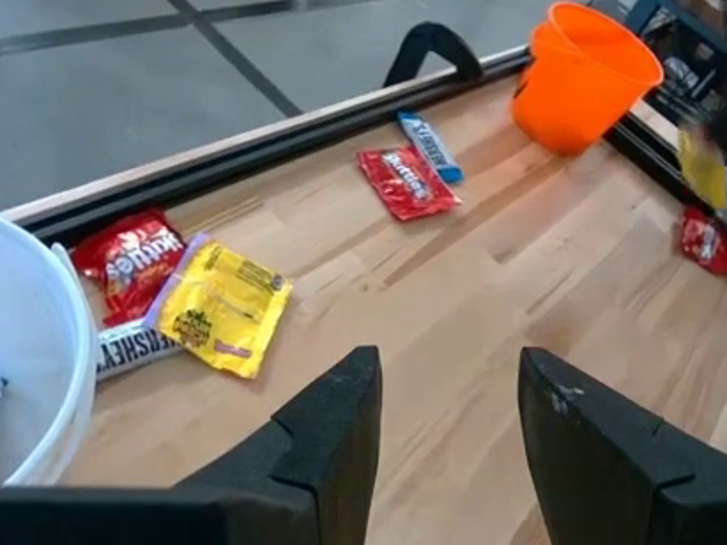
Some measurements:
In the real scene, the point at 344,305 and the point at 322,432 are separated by 34.7 cm, point to point.
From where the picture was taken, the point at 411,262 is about 46.6 cm away.
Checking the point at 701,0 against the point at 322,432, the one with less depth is the point at 322,432.
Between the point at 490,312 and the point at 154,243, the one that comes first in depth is the point at 154,243.
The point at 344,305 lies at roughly 41.7 cm from the camera.
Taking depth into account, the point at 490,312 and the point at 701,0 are 148.6 cm apart.
